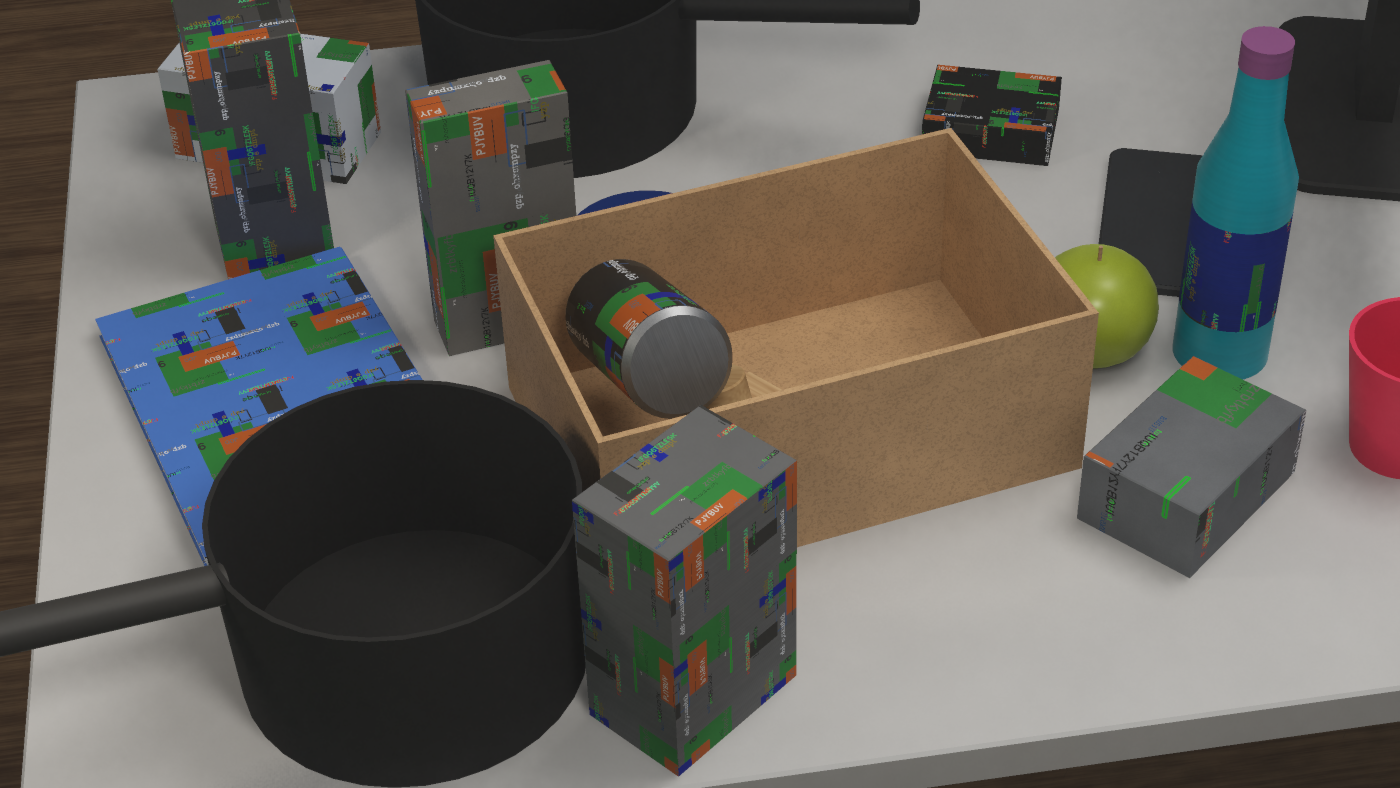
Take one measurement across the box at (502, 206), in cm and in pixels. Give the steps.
Physical span: about 9.6 cm
Endpoints: (421, 217), (574, 198)
Apparent span = sqrt((574 - 421)^2 + (217 - 198)^2) = 154 px
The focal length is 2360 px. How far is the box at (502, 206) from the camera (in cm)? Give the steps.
Distance = focal length * physical span / apparent span = 2360 * 9.6 / 154 = 147.1 cm
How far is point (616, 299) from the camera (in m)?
1.36
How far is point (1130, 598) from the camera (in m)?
1.33
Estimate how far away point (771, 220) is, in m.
1.47
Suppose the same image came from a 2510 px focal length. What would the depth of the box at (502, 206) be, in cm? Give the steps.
Distance = focal length * physical span / apparent span = 2510 * 9.6 / 154 = 156.5 cm
